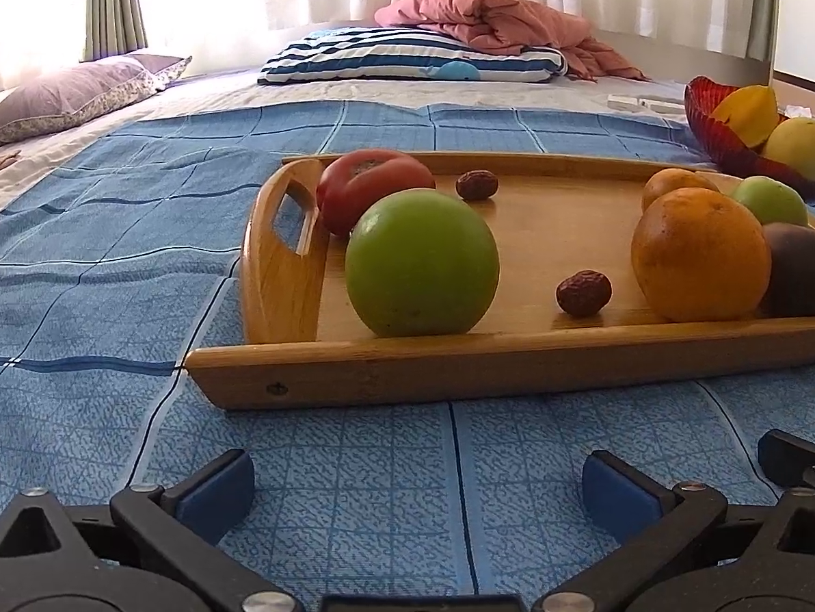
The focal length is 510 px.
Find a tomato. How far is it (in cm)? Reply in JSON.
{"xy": [357, 178], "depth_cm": 26.6}
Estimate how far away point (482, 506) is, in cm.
14.5
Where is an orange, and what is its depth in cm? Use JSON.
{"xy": [699, 252], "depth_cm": 18.7}
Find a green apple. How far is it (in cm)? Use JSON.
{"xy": [422, 259], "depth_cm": 17.3}
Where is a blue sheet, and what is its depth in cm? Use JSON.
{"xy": [31, 354], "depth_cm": 20.2}
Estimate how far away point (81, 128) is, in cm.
89.9
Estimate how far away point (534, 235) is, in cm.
29.3
